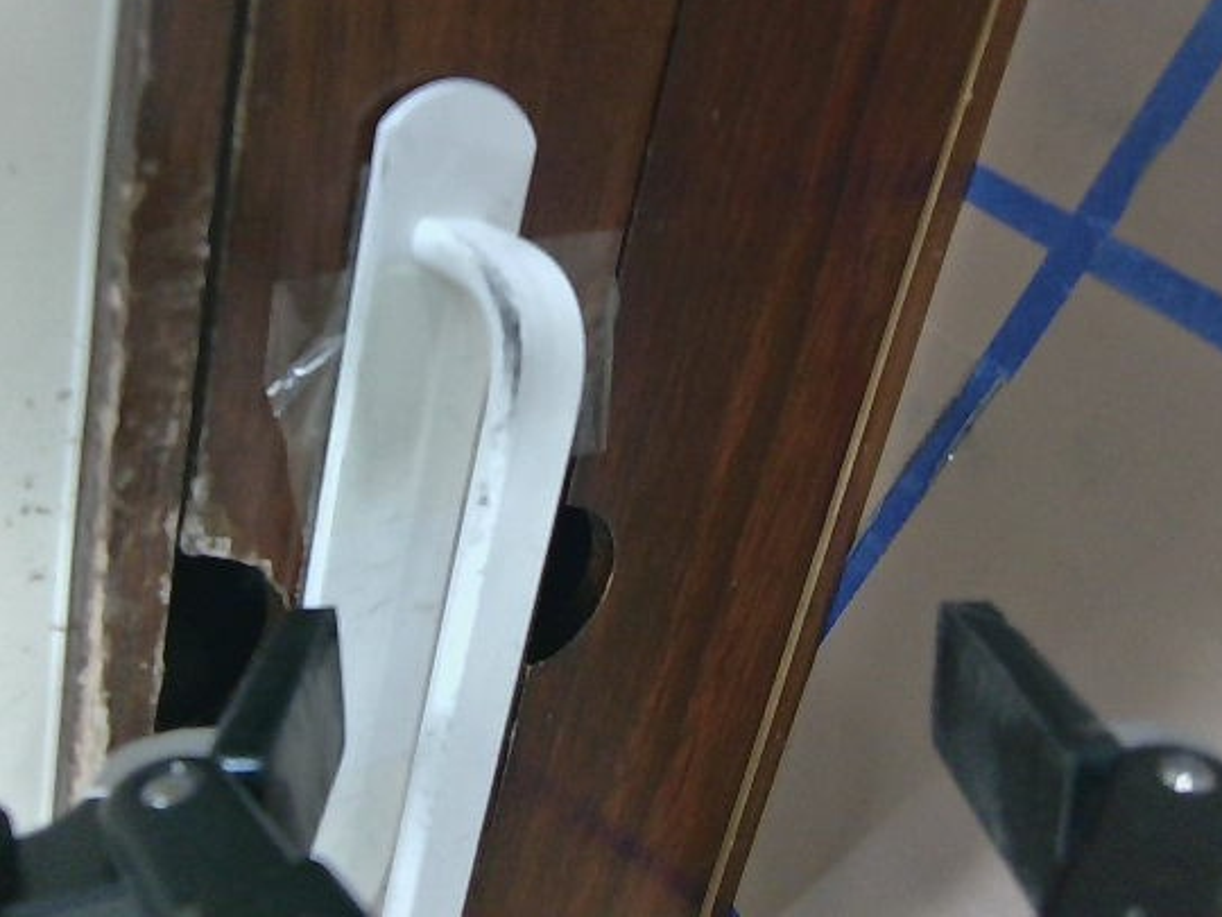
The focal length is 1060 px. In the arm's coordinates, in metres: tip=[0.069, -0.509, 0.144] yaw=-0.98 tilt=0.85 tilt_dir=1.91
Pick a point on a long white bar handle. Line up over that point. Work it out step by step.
Long white bar handle: pixel (458, 397)
Spot straight below the gripper: (1063, 518)
Gap right in the picture ≈ -0.031 m
Gap up in the picture ≈ 0.034 m
Picture right, in the arm's axes = (cos(yaw), sin(yaw)) = (cos(-0.98), sin(-0.98)) = (0.557, -0.830)
Picture up, in the arm's axes = (-sin(yaw), cos(yaw)) = (0.830, 0.557)
Move = gap right * picture right + gap up * picture up = -0.031 * (0.557, -0.830) + 0.034 * (0.830, 0.557) = (0.011, 0.045) m
Goal = tip + move = (0.069, -0.509) + (0.011, 0.045) = (0.080, -0.464) m
Distance to move = sqrt(0.011^2 + 0.045^2) = 0.046 m
Lined up to begin with (within 0.02 m)? 0.046 >= 0.02, so no
